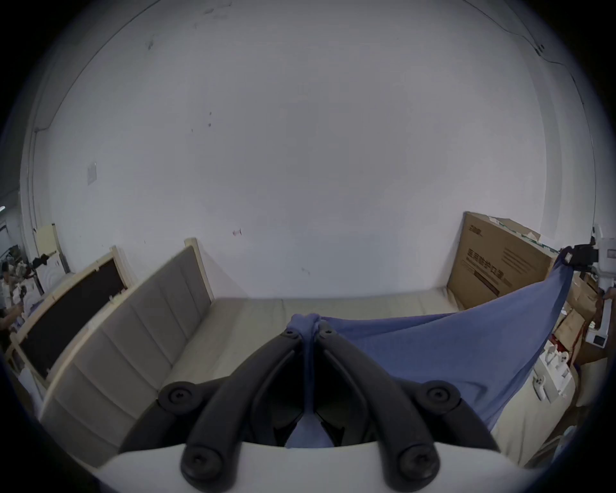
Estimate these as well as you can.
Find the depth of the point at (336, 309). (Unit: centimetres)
The point at (336, 309) sits about 88.0 centimetres away.
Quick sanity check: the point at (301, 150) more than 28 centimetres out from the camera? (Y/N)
Y
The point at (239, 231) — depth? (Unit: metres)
Around 0.848 metres.
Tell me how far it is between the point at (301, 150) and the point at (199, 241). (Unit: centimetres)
It's about 69.4 centimetres.
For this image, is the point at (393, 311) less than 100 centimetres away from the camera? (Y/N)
Y
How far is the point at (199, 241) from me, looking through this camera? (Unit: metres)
Looks like 0.871 metres.
